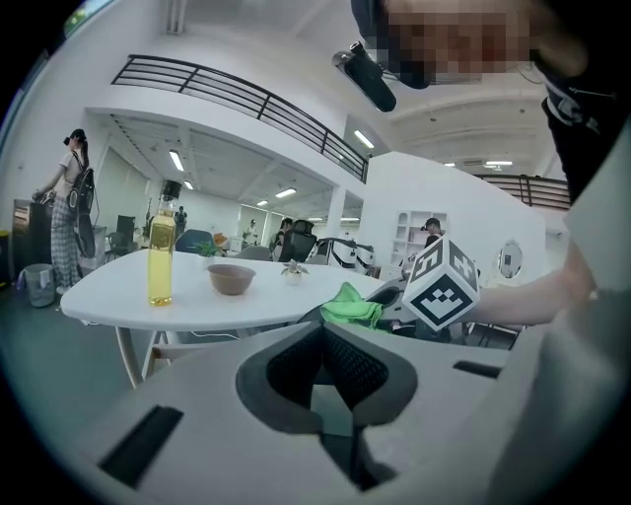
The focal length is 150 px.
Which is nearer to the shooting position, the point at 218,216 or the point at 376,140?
the point at 376,140

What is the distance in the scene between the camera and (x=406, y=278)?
0.659ft

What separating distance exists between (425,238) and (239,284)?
2964 mm

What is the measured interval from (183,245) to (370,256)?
304.5cm

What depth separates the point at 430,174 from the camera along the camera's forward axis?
92.72 inches

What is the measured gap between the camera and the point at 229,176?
3.644 metres

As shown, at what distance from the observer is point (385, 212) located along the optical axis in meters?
3.075

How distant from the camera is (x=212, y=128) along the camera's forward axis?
150.7 centimetres

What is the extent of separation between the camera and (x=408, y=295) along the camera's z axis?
145 mm

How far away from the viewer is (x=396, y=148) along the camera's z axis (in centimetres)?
456.6

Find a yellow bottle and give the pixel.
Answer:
[160, 261]

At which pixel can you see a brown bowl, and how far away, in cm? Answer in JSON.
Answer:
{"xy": [230, 279], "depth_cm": 27.8}

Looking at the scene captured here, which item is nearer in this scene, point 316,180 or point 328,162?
point 328,162

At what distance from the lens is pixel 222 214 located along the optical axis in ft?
16.378

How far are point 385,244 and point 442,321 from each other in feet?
10.273

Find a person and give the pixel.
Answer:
(68,212)

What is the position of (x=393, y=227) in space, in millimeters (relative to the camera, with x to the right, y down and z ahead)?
(1540, -462, 2794)

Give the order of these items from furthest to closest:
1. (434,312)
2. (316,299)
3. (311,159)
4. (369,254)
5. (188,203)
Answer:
(188,203) → (369,254) → (311,159) → (316,299) → (434,312)

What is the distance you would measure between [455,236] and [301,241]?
2594 mm

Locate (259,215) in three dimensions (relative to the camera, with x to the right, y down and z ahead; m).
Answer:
(-2.216, -1.326, 5.378)

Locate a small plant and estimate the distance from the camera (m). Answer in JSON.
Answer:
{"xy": [293, 267], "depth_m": 0.451}

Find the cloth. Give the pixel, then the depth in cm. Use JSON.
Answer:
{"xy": [351, 304], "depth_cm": 24.5}
